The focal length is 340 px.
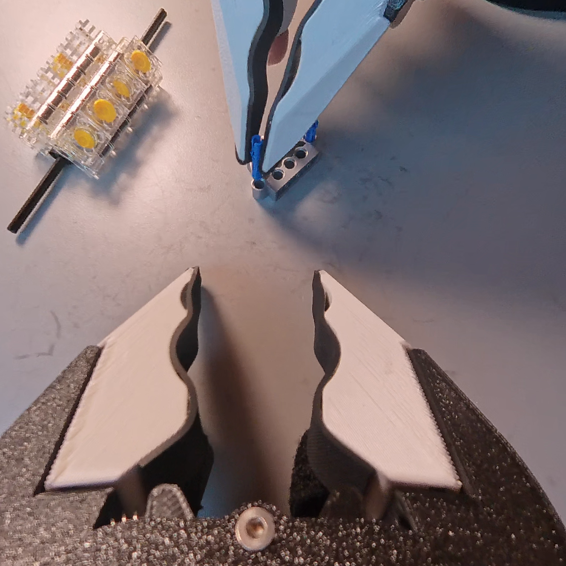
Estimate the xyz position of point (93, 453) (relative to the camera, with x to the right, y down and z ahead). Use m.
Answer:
(-0.037, 0.034, 0.062)

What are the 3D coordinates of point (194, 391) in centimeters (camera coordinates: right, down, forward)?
(-2.1, 2.6, 7.7)

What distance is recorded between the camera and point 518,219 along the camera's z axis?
172mm

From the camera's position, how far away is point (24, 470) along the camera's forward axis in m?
0.06

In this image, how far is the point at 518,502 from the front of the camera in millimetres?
59

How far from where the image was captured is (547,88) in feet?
0.66

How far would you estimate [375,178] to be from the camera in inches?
7.01

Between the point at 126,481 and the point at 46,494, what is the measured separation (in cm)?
1.4

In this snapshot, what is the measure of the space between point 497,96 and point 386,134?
6.4cm

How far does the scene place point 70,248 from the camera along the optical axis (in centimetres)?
15.9

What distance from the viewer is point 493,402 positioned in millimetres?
142

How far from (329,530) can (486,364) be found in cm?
12.5

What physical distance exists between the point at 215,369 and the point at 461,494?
0.336ft

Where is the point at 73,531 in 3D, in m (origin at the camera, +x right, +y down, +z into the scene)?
(-0.034, 0.040, 0.049)

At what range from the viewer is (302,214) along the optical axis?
17.0cm

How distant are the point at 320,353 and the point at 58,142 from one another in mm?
151

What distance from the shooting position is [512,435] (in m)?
0.14
